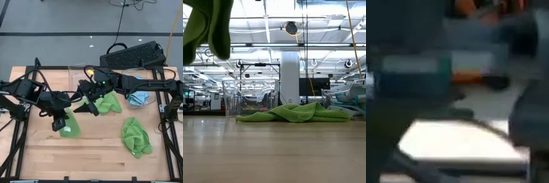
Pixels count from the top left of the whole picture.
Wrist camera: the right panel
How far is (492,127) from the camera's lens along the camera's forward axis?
69.2 cm

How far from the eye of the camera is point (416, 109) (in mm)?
131

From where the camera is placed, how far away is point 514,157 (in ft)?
2.025

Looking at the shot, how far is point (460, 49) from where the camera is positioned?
0.465 feet

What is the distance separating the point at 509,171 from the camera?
0.577 meters

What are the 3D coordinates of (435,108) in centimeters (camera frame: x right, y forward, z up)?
(-0.7, 13.2, -0.5)

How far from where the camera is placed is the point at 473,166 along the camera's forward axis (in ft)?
1.939

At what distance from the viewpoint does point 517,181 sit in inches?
22.51

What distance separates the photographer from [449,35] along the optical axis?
144 millimetres

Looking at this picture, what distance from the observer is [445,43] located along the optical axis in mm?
141
